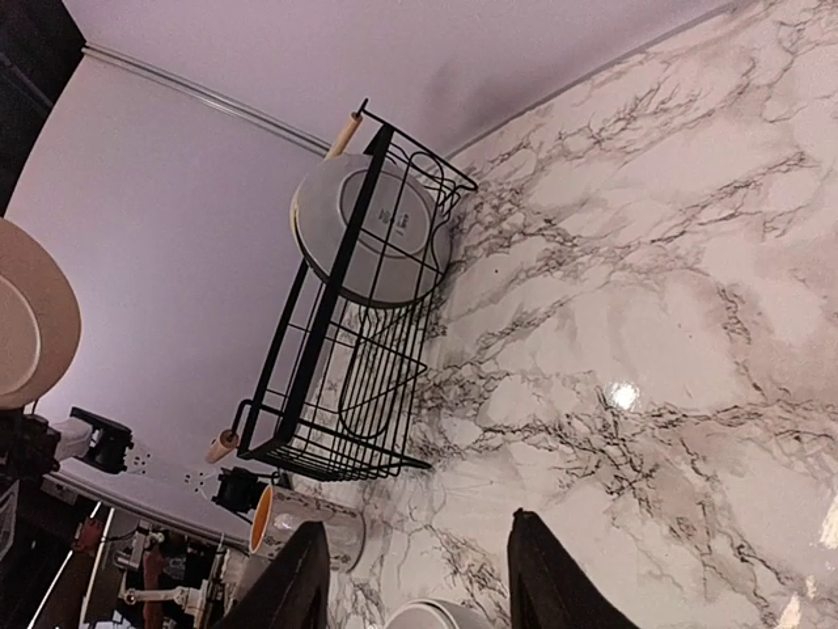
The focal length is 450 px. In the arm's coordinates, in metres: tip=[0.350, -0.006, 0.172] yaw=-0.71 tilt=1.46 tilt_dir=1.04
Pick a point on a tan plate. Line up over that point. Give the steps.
Tan plate: at (39, 307)
Spot straight below the gripper: (719, 571)
Offset right in the picture ~ -0.241 m
Offset up in the picture ~ 0.195 m
Picture right, in the arm's axes = (cos(yaw), sin(yaw)) = (cos(-0.71), sin(-0.71)) = (0.758, -0.652)
Picture up, in the arm's axes = (-sin(yaw), cos(yaw)) = (0.652, 0.758)
Move = offset right * picture right + offset up * picture up = -0.241 * (0.758, -0.652) + 0.195 * (0.652, 0.758) = (-0.056, 0.305) m
Goal = tip + move = (0.350, -0.006) + (-0.056, 0.305) = (0.294, 0.299) m
Length of the move = sqrt((-0.056)**2 + 0.305**2) = 0.310 m
Already lined up (within 0.02 m)? 0.310 >= 0.02, so no
